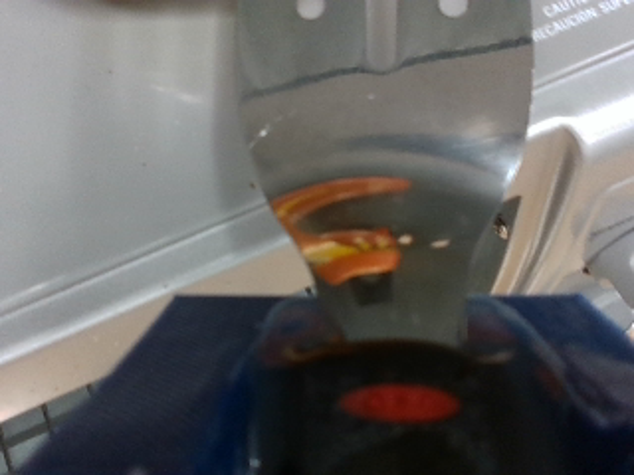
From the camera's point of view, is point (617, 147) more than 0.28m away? no
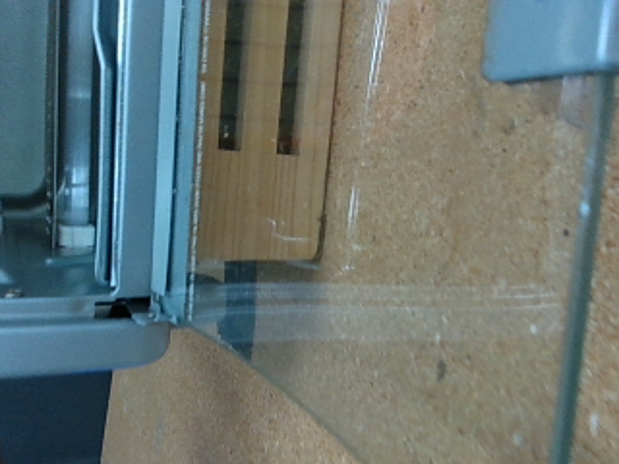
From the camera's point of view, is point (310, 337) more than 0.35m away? no
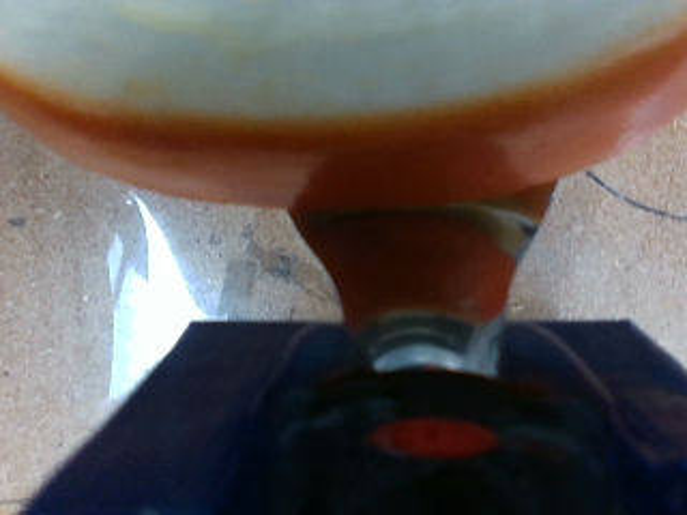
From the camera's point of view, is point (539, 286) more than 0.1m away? yes
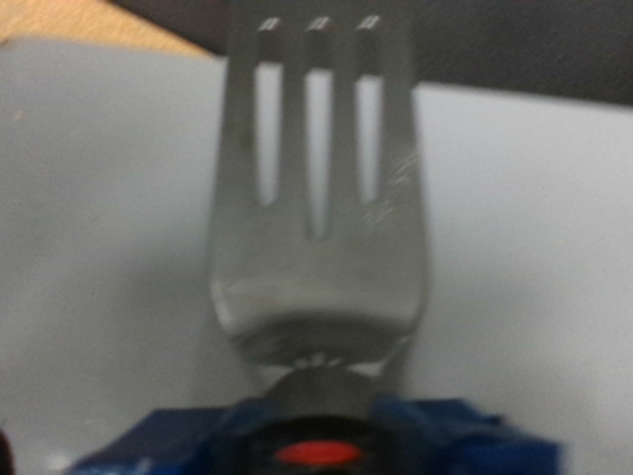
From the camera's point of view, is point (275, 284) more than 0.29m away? no
